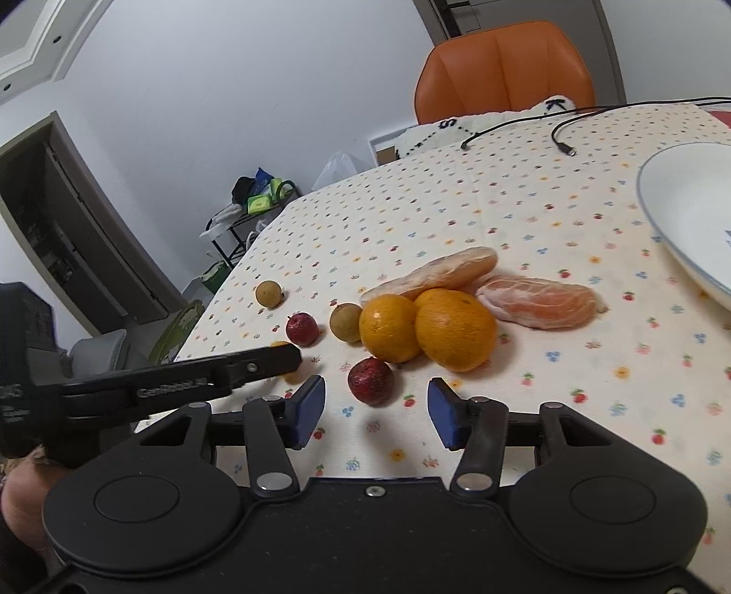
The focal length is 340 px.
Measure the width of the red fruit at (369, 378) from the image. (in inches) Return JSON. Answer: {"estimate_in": 1.0}
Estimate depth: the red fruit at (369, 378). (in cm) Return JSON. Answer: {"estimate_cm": 18.1}
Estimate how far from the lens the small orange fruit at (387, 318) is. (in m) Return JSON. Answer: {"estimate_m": 0.185}
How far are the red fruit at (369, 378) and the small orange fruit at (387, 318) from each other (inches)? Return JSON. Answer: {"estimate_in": 1.3}
